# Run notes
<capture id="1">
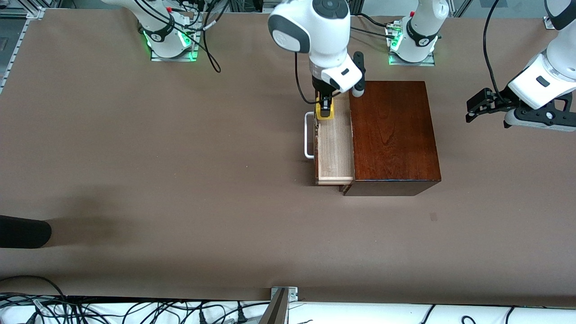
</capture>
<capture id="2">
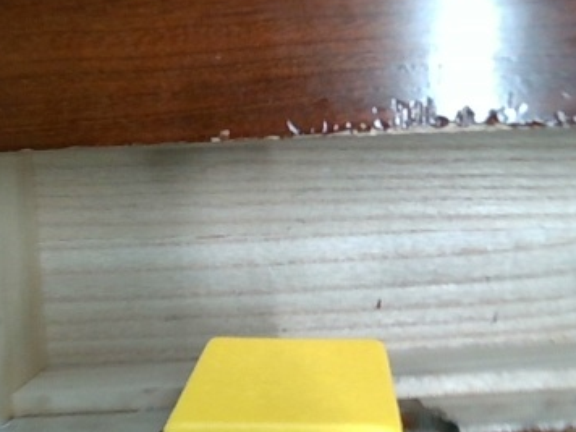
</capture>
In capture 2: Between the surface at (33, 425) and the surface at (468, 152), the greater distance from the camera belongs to the surface at (468, 152).
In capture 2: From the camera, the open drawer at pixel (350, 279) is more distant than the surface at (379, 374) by 12.9 centimeters.
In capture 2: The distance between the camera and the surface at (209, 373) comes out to 15.7 centimeters.
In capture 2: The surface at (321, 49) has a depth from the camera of 19.7 centimeters.
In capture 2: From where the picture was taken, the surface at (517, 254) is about 28.2 centimeters away.
